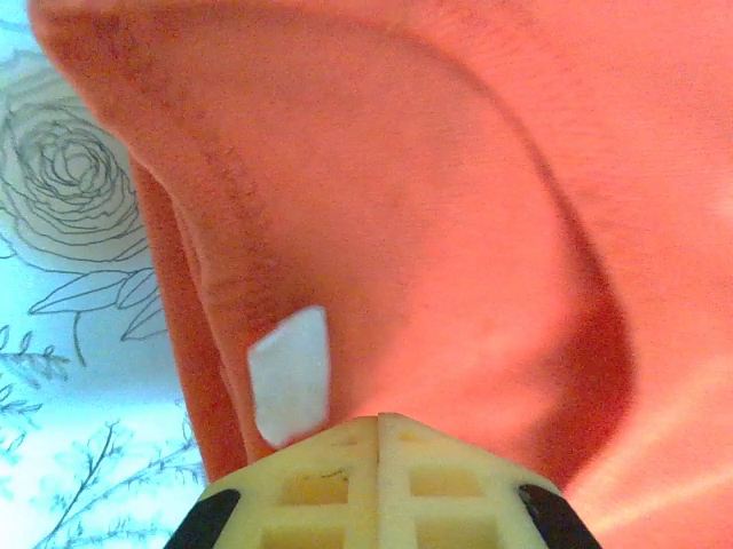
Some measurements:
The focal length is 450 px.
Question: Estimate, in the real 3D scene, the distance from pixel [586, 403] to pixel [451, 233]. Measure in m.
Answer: 0.056 m

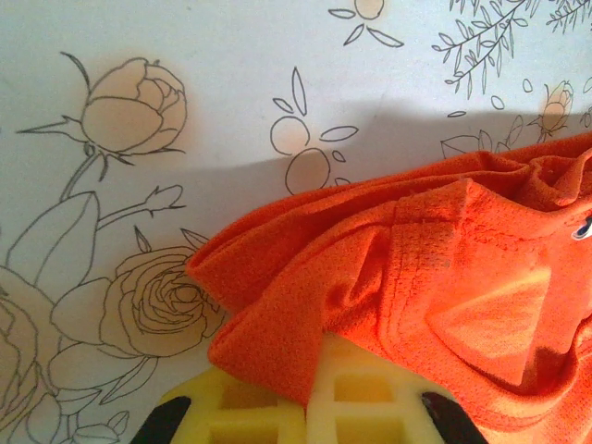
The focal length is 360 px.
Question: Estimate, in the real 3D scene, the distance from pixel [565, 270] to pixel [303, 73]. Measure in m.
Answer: 0.120 m

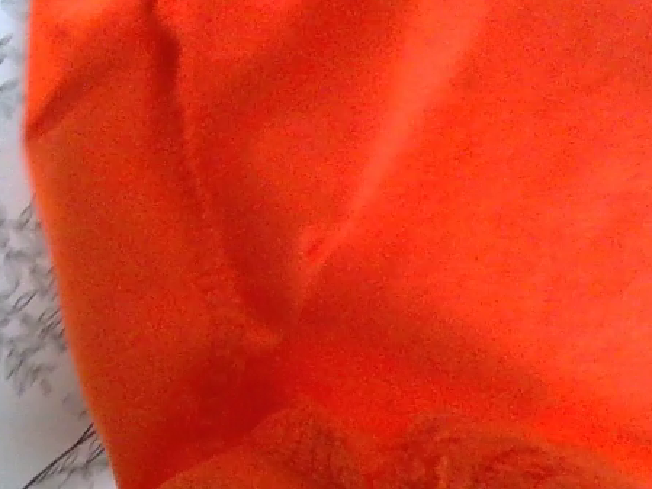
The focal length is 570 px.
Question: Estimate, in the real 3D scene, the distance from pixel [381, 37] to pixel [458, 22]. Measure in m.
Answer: 0.027 m

